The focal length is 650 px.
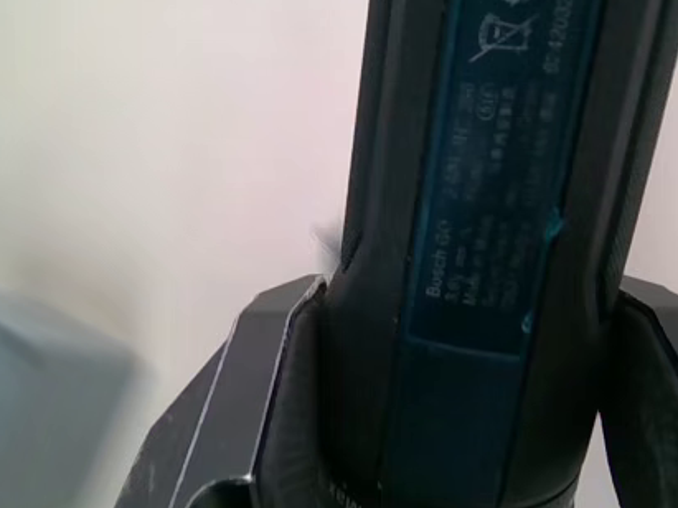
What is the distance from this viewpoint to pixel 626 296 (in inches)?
3.06

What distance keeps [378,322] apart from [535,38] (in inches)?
1.36

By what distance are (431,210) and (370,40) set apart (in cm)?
2.0

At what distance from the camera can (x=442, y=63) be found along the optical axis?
6.3 centimetres

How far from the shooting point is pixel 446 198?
0.215 ft

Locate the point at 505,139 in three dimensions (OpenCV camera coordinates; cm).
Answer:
(1.6, -1.1, 6.2)

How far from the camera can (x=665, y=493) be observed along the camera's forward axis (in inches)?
2.53

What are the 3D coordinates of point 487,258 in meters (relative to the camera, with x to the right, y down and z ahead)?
(0.016, 0.000, 0.066)

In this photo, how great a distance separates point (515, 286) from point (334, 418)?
0.030m

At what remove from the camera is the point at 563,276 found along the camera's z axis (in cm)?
6.7

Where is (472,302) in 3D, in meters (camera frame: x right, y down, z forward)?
(0.014, 0.005, 0.068)

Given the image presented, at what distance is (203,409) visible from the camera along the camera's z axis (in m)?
0.066

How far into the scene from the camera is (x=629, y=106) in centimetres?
6.2

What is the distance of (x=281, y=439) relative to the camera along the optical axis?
0.213 feet

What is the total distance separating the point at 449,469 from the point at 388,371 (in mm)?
14

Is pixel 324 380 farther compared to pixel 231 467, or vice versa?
pixel 324 380

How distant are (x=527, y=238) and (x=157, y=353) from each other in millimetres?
226

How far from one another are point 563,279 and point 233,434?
0.037 metres

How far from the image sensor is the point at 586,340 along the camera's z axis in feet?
0.235
